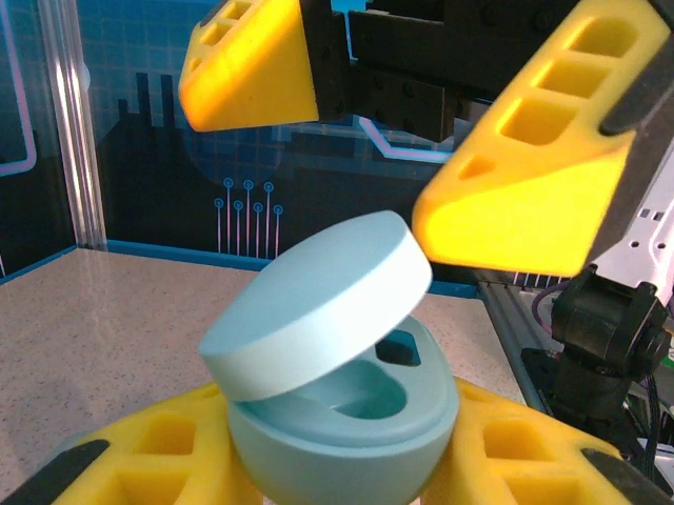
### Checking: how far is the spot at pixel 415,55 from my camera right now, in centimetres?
About 15.5 cm

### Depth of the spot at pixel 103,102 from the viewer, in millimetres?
About 701 mm

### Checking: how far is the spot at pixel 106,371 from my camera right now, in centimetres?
About 42.8 cm

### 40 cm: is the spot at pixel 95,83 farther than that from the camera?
Yes

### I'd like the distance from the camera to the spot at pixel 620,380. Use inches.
About 14.8 in

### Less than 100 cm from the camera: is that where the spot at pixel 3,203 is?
Yes

